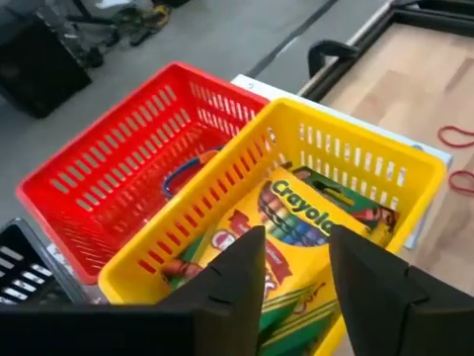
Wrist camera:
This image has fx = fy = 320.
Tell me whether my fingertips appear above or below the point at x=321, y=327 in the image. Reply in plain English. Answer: The fingertips appear above the point at x=321, y=327 in the image.
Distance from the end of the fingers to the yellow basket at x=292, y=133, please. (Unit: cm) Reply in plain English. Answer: From the end effector fingertips to the yellow basket at x=292, y=133 it is 12.1 cm.
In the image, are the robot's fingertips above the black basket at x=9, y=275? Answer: Yes.
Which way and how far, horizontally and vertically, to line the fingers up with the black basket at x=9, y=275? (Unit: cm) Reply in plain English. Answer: The horizontal and vertical correction to target the black basket at x=9, y=275 is 18.8 cm left and 7.8 cm down.
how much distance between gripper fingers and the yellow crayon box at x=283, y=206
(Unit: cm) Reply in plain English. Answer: The yellow crayon box at x=283, y=206 sits 7.9 cm from the gripper's fingertips.
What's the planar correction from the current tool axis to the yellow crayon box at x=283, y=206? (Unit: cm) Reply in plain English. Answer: To center the yellow crayon box at x=283, y=206 on the tool axis, the gripper moves 0.3 cm left and 2.3 cm down.
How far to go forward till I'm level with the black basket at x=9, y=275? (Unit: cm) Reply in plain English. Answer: The gripper's remaining advance to be level with the black basket at x=9, y=275 is 8.3 cm.
